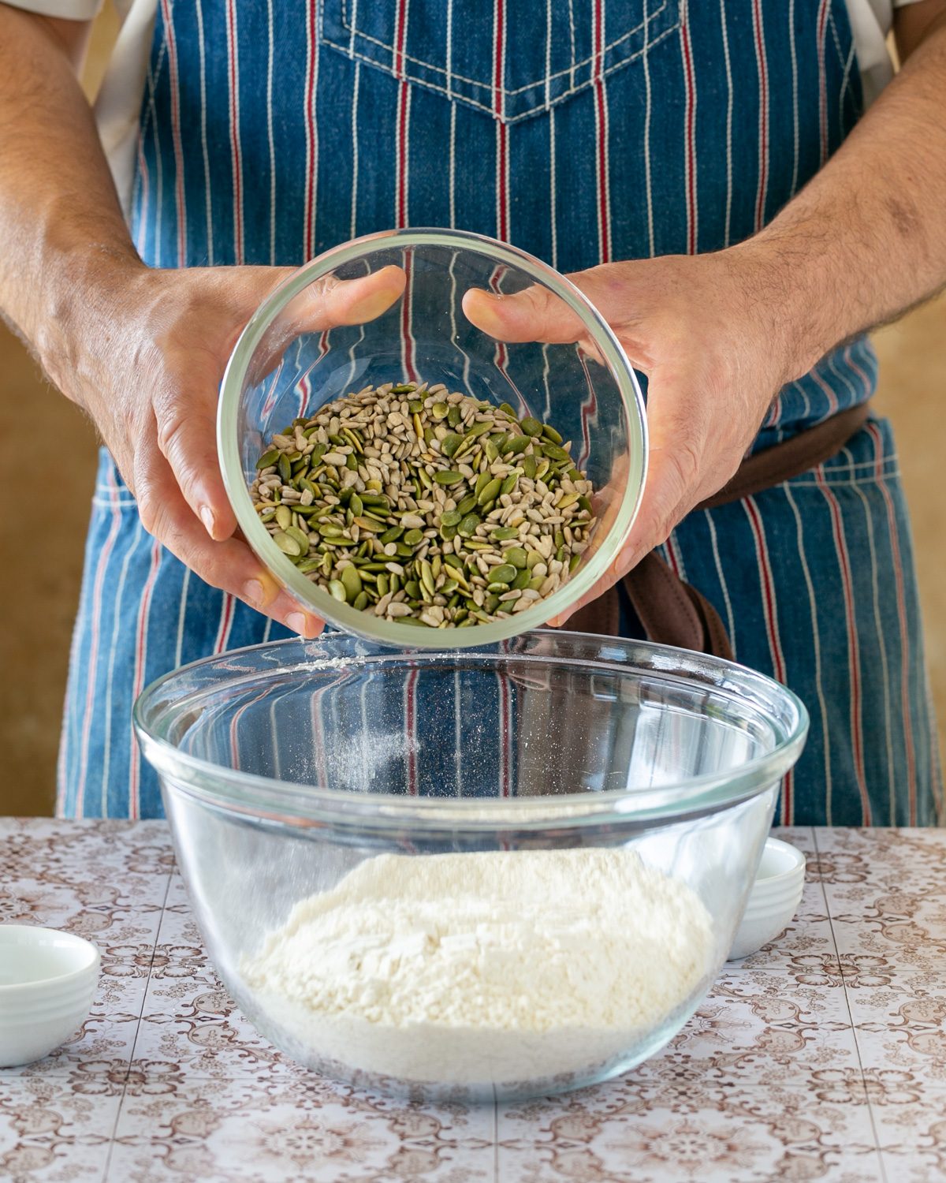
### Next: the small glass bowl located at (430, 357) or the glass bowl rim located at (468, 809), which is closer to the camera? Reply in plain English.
Of the two, the small glass bowl located at (430, 357) and the glass bowl rim located at (468, 809), the one nearest the camera is the glass bowl rim.

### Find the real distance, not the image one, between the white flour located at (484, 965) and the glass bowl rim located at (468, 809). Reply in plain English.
The glass bowl rim located at (468, 809) lies at a distance from the white flour located at (484, 965) of about 0.064 m.

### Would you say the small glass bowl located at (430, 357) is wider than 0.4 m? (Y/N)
N

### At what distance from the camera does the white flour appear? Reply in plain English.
Measured from the camera, the white flour is 0.770 m away.

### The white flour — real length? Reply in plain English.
Tip to tip, the white flour measures about 0.165 m.

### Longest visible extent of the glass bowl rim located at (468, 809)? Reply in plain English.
The estimate for the length of the glass bowl rim located at (468, 809) is 0.226 m.

